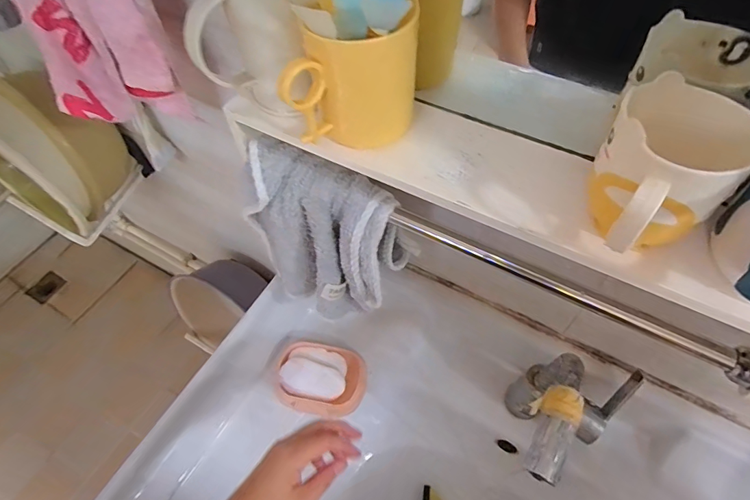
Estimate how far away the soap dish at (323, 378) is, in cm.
61.6
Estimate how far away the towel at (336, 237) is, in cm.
50.3
